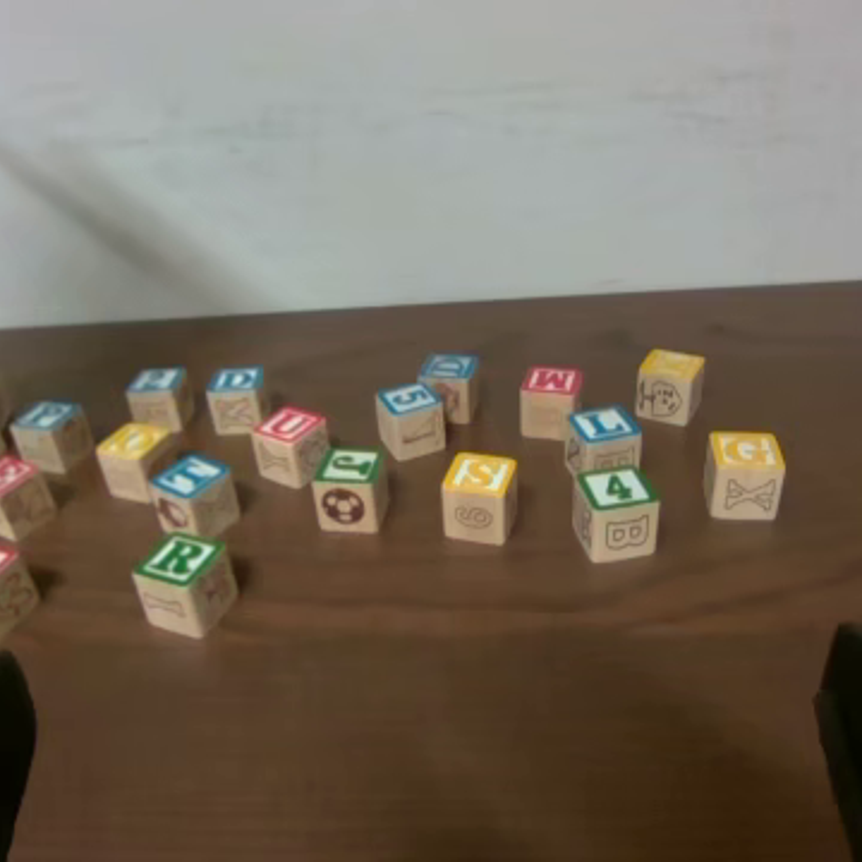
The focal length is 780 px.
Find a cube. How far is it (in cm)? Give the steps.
Pixel: (616, 504)
Opposite edges: (616, 468), (616, 559)
Apparent span = 559 − 468 = 91 px
True span ≈ 4.1 cm
Distance from the camera = focal length × true span ÷ apparent span = 780 × 4.1 ÷ 91 = 35.1 cm
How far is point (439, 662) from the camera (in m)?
0.310
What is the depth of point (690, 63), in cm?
51.8
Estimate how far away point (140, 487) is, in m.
0.413
